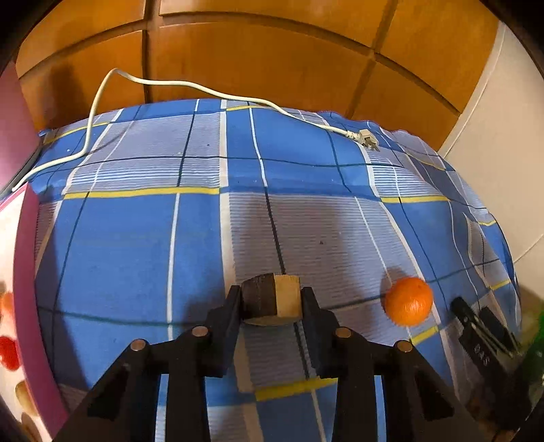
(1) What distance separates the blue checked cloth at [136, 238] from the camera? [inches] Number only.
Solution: 5.2
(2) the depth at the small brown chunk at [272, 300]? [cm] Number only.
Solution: 9.5
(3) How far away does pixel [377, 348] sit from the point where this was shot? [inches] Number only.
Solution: 2.6
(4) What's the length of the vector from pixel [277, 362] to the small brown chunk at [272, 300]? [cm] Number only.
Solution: 4.6
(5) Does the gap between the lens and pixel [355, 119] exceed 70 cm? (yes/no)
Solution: No.
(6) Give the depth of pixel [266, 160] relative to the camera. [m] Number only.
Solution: 0.209
